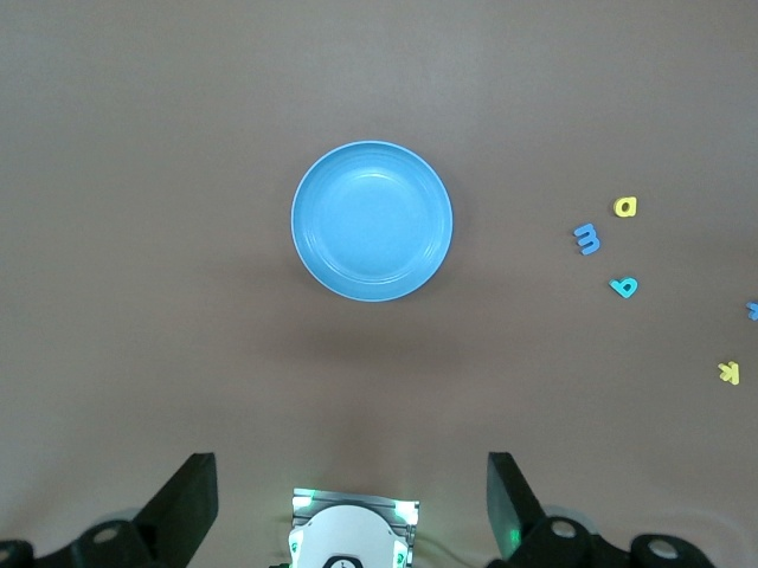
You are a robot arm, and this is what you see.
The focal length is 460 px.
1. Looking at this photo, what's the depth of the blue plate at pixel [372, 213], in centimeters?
The camera is 57.8 cm from the blue plate at pixel [372, 213].
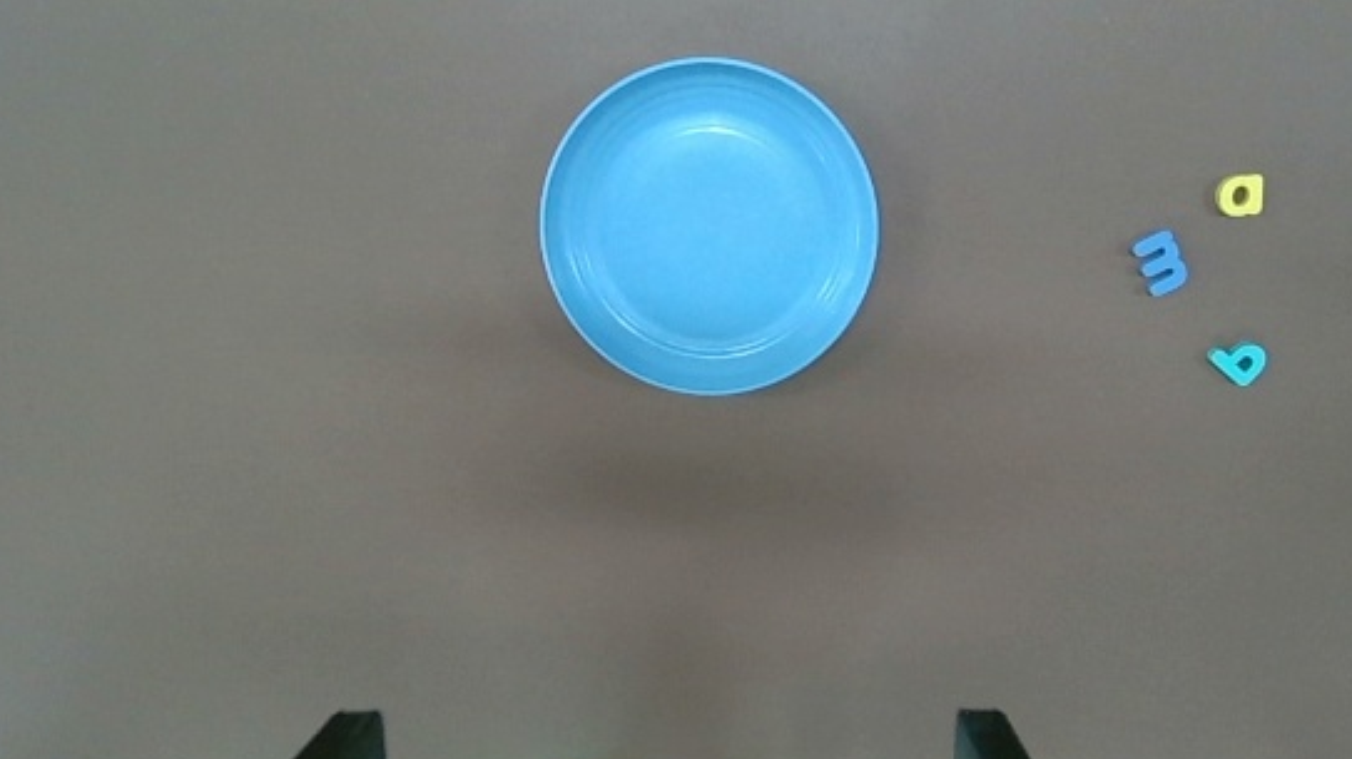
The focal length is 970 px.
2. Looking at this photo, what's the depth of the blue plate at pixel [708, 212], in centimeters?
The camera is 58.1 cm from the blue plate at pixel [708, 212].
